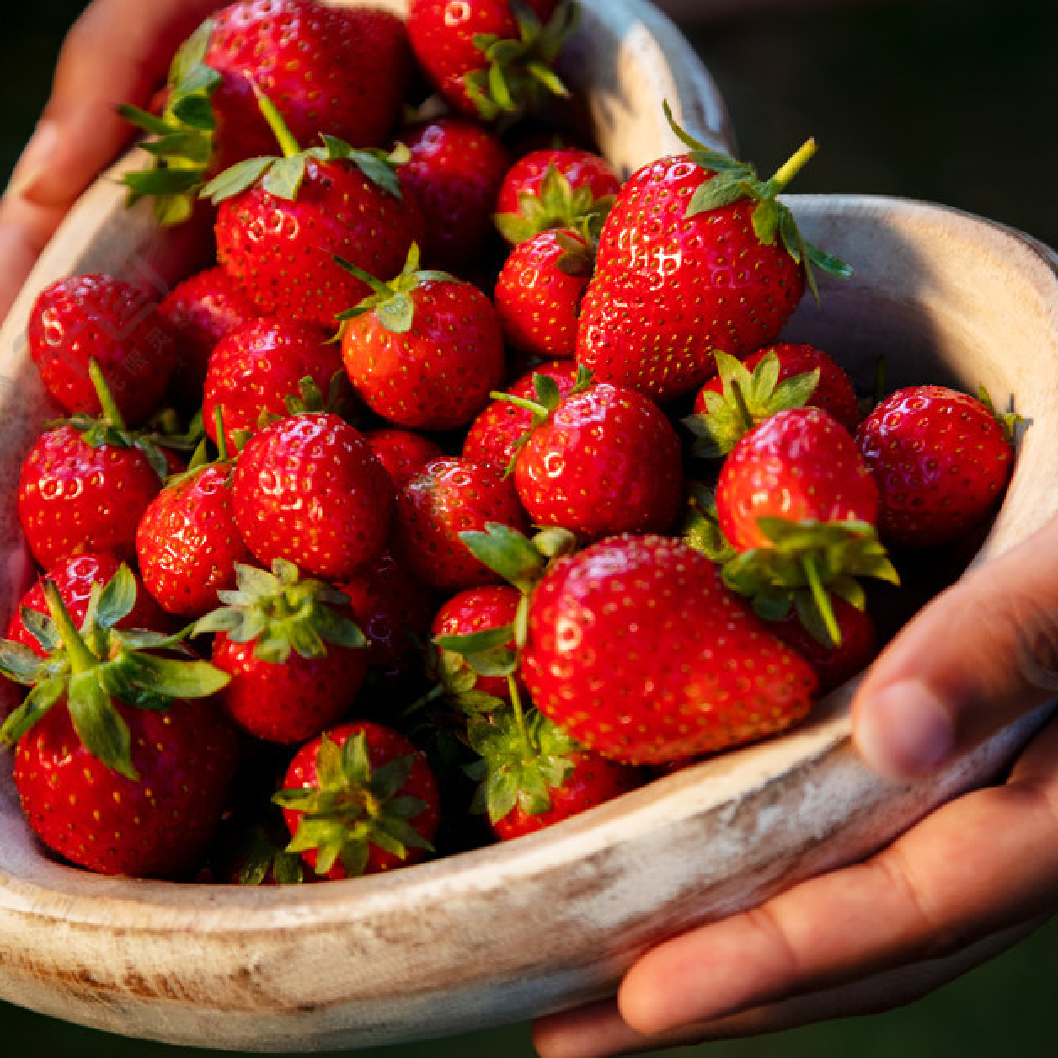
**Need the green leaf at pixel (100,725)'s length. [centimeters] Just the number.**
1.8

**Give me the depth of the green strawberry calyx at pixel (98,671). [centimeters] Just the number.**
27.4

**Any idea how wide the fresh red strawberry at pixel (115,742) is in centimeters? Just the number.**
3.7

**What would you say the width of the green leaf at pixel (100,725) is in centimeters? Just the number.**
0.7

